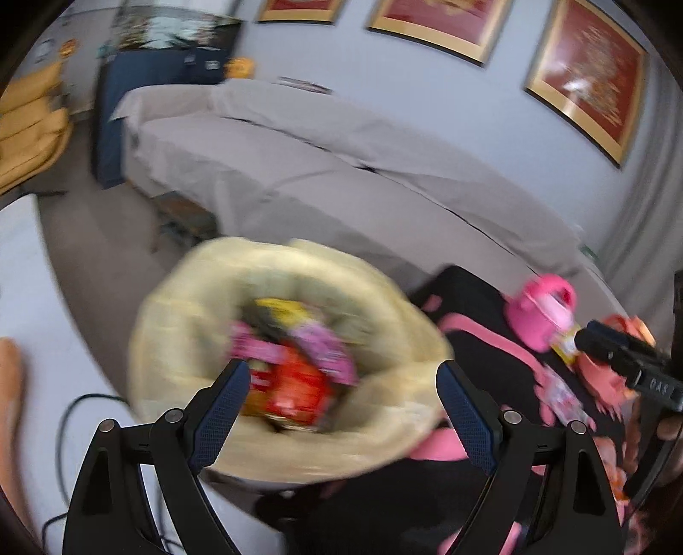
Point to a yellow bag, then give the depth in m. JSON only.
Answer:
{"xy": [179, 342], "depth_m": 0.156}

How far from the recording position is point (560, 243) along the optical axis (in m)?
0.872

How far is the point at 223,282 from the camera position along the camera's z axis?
0.716ft

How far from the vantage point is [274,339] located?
25.3 cm

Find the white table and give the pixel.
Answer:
(26,278)

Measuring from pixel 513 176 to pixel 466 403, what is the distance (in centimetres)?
141.0

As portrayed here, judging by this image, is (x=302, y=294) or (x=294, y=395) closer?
(x=294, y=395)

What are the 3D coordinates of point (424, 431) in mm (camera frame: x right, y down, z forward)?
(72, 125, 197)

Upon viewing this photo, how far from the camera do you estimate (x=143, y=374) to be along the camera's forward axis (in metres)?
0.129

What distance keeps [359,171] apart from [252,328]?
94.9cm

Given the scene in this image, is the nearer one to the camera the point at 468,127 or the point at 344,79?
the point at 468,127

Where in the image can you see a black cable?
(95,395)

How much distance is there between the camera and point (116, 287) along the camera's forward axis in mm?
707

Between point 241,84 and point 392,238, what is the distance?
145.8cm

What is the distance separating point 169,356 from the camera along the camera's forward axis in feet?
0.477

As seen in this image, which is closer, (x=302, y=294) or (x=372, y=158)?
(x=302, y=294)

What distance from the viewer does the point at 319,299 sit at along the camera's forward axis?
301mm

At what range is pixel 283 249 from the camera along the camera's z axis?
0.280 m

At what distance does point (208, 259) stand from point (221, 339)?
0.237ft

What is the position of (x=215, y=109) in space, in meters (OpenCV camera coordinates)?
(-0.801, -1.132, 1.230)
